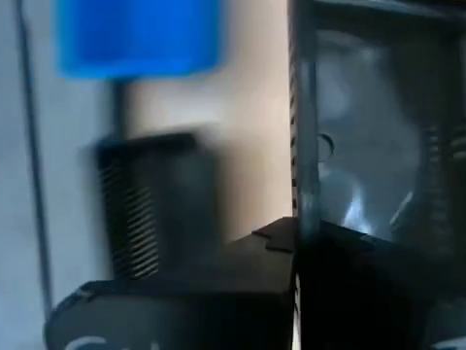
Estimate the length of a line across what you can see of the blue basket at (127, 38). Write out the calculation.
Actual size ≈ 13.1 cm
Edge pixels: (59, 39), (218, 39)
Size in pixels = 218 - 59 = 159 px
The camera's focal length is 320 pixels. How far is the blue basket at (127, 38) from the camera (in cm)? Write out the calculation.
Depth = focal length × actual size / size in pixels = 320 × 13.1 / 159 = 26.4 cm
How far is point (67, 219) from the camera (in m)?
0.38
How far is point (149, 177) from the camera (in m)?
0.32
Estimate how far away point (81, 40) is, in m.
0.27
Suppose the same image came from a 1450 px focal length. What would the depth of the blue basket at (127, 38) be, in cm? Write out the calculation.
Depth = focal length × actual size / size in pixels = 1450 × 13.1 / 159 = 119.5 cm
